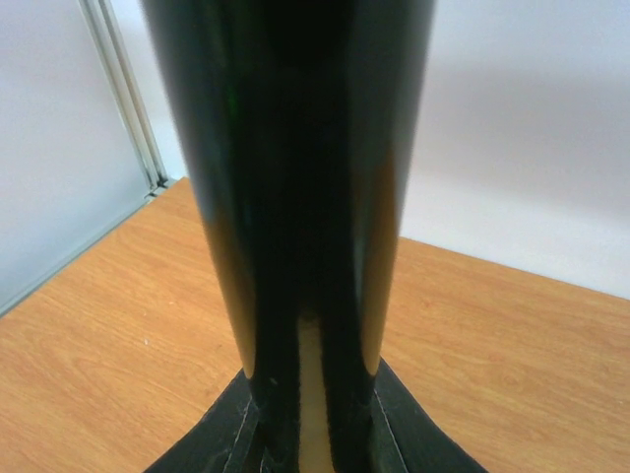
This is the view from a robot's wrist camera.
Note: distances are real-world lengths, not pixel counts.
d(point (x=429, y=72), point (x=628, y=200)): 0.258 meters
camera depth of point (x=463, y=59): 0.407 meters
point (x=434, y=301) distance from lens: 0.496 meters
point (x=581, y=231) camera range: 0.461 meters
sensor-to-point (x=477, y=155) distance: 0.461 meters
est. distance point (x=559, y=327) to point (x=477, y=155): 0.228 meters
